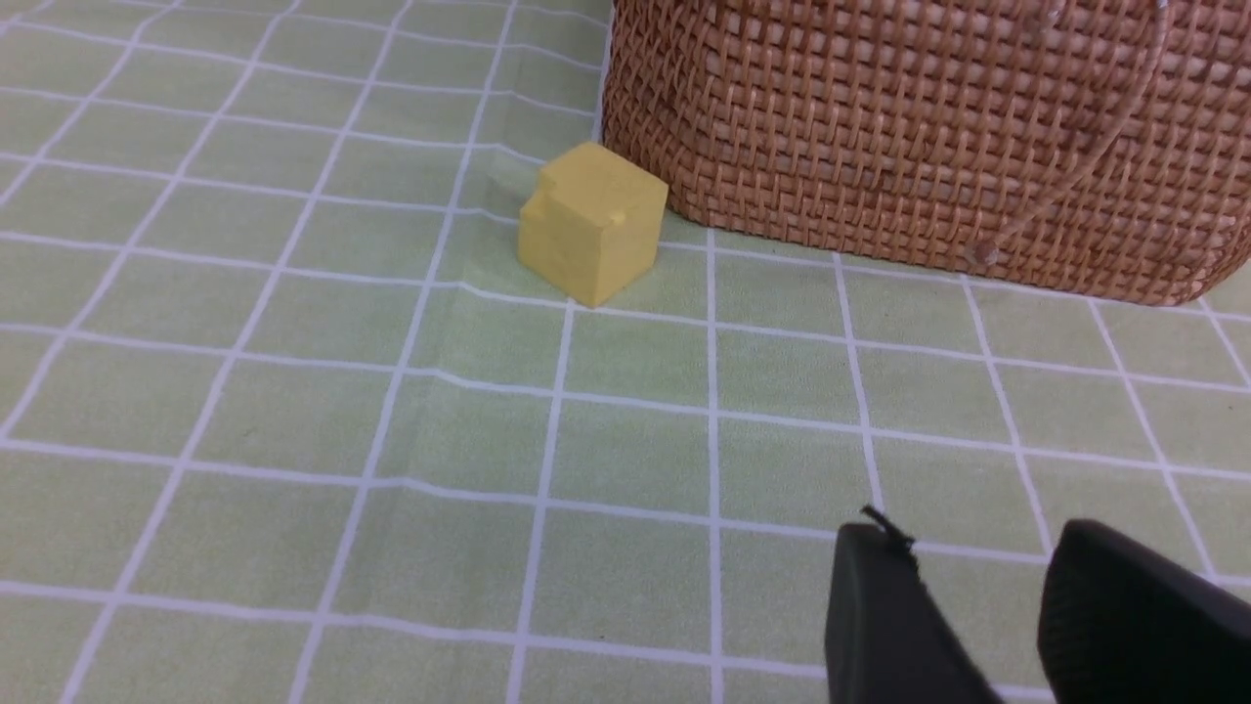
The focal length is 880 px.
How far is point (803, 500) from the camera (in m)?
0.255
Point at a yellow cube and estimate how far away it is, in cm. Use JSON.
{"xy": [590, 220], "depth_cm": 27.5}
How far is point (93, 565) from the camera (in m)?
0.214
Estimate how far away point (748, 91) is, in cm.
29.2
